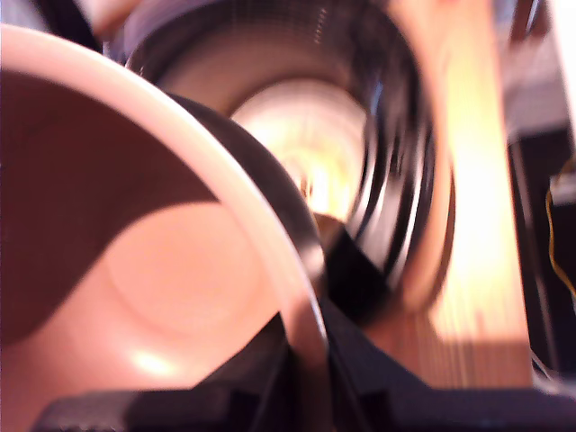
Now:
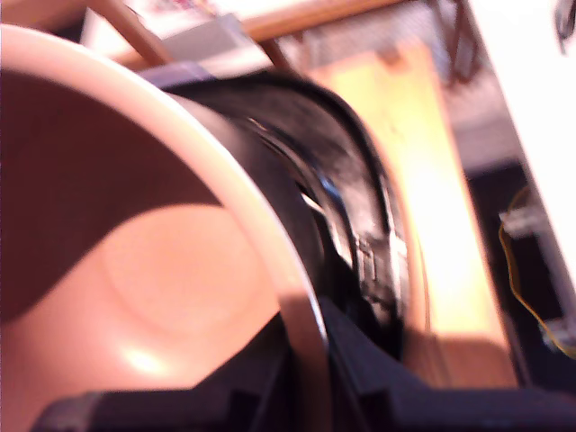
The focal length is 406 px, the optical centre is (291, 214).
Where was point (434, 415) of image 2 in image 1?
on the gripper
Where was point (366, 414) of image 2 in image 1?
on the gripper
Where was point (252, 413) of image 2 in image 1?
on the gripper
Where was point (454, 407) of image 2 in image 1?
on the gripper
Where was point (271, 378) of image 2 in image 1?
on the gripper
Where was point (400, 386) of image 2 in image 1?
on the gripper
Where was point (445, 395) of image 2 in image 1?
on the gripper
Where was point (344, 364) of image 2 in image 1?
on the gripper
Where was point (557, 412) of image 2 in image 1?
on the gripper
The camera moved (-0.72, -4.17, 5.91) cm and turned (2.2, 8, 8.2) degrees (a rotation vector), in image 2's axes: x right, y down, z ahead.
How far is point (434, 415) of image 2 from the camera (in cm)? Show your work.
Same point in image 1: it moves with the camera, so can't triangulate
Depth by eye ≈ 5.3 cm
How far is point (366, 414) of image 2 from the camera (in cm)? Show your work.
Same point in image 1: it moves with the camera, so can't triangulate
Depth by eye ≈ 7.0 cm
